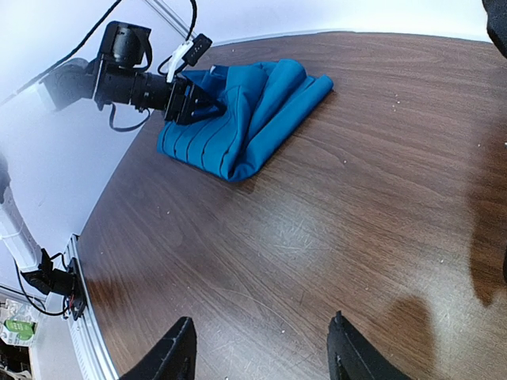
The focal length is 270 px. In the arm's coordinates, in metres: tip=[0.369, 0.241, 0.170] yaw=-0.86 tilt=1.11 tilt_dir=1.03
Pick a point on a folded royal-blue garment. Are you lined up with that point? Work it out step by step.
Folded royal-blue garment: pixel (253, 111)
Going straight down, the gripper lands at: (358, 334)
Offset right in the image ≈ -0.078 m
Offset up in the image ≈ 0.291 m
Image right, in the arm's axes = (cos(yaw), sin(yaw)) = (cos(-0.86), sin(-0.86)) = (0.652, -0.758)
Image up, in the arm's axes = (-sin(yaw), cos(yaw)) = (0.758, 0.652)
Move = offset right · image right + offset up · image up = -0.078 · (0.652, -0.758) + 0.291 · (0.758, 0.652) = (0.170, 0.249) m
Target = tip + move = (0.369, 0.241) + (0.170, 0.249) = (0.539, 0.490) m
Distance to move = √(0.170² + 0.249²) = 0.301 m
Lined up (within 0.02 m)? 0.301 ≥ 0.02, so no
